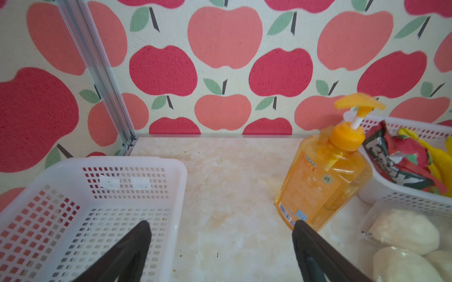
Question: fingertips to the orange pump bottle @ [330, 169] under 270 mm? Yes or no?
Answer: yes

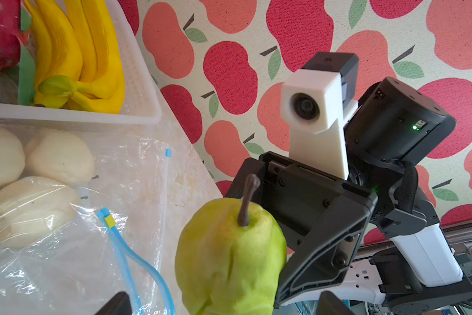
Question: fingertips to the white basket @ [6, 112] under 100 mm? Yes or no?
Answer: no

